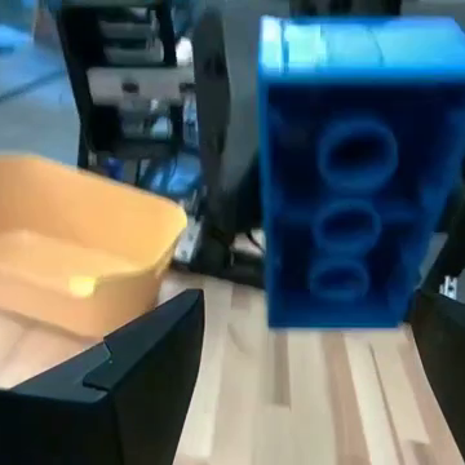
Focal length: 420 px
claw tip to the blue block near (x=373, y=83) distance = 0.061 m
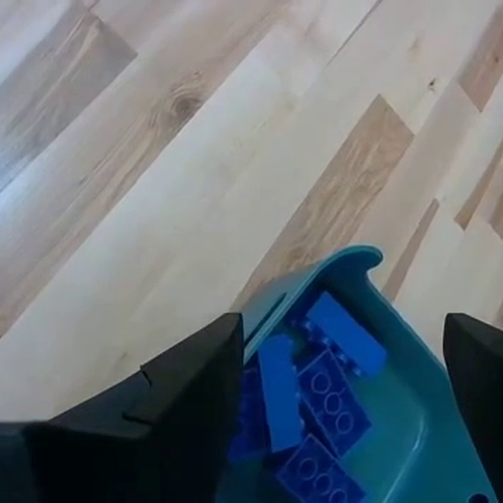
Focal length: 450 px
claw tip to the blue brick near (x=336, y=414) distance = 0.183 m
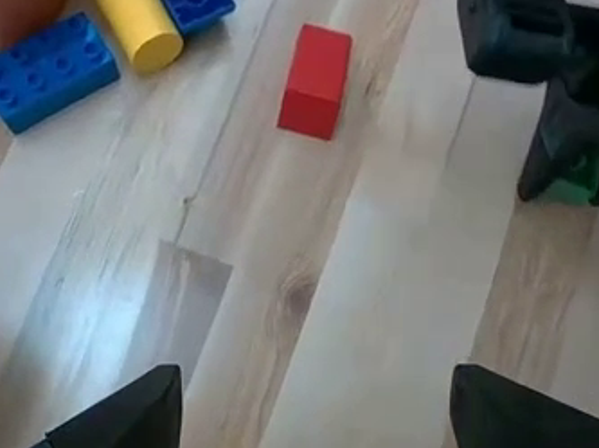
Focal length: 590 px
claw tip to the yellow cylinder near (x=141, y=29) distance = 0.244 m
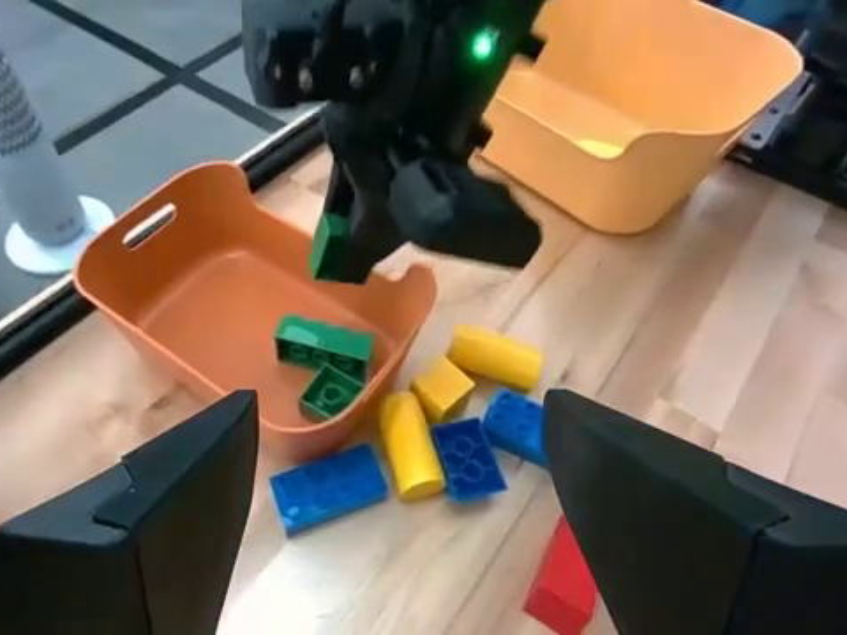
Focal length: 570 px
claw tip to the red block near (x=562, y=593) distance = 0.250 m
